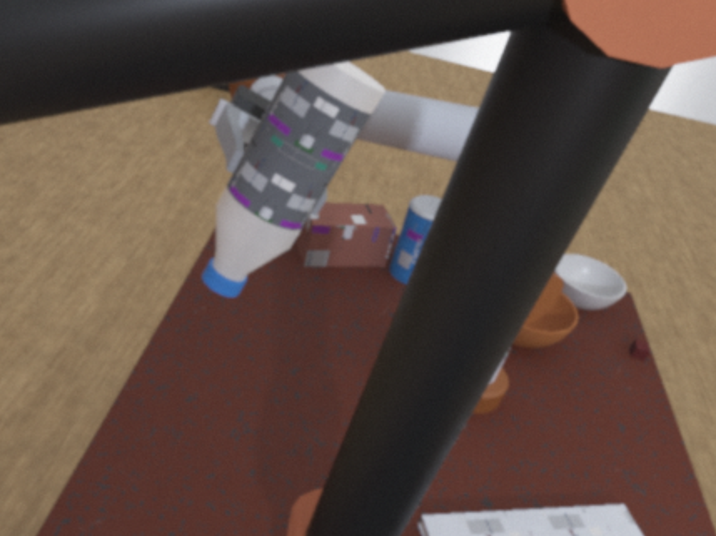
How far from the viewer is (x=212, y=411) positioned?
2.320ft

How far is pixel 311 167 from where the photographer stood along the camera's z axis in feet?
1.356

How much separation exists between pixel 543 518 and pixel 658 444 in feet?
0.784

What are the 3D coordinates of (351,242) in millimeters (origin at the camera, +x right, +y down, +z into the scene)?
(-11, -36, 969)

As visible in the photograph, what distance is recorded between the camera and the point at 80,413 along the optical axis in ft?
5.702

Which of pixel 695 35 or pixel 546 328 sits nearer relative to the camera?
pixel 695 35

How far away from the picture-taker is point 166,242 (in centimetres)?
246.8

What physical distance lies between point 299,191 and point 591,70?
22.0 centimetres

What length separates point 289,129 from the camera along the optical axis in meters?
0.404

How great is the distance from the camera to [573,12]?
0.210 metres

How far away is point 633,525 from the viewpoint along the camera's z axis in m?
0.697

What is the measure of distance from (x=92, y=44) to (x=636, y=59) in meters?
0.167

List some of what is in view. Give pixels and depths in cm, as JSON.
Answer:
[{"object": "box", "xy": [347, 236], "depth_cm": 96.0}, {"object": "bottle", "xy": [287, 167], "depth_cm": 41.1}, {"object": "bowl", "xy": [589, 281], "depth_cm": 108.5}]

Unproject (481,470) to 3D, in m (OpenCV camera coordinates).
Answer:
(0.136, 0.224, 0.730)

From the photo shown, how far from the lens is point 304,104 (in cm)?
39.8

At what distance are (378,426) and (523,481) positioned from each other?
0.447 m
